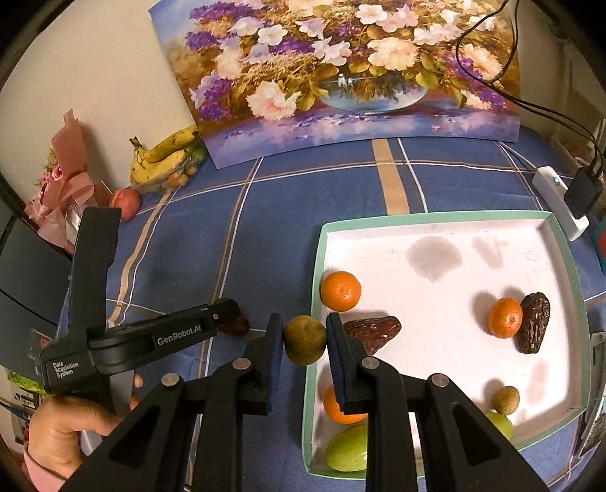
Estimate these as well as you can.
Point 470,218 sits 19.0 cm from the camera.
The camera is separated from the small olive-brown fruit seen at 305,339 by 11.4 cm.
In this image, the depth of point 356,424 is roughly 14.3 cm.
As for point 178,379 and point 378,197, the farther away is point 378,197.
